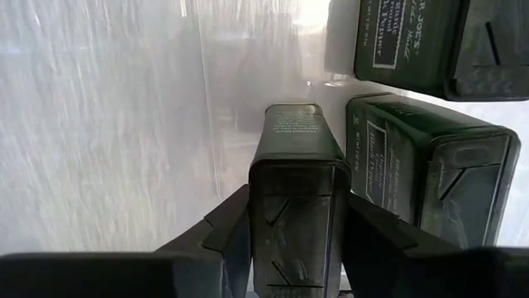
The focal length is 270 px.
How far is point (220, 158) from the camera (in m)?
0.177
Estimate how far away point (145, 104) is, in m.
0.165
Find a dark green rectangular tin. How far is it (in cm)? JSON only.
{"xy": [432, 157], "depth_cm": 8.5}
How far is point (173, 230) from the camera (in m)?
0.196
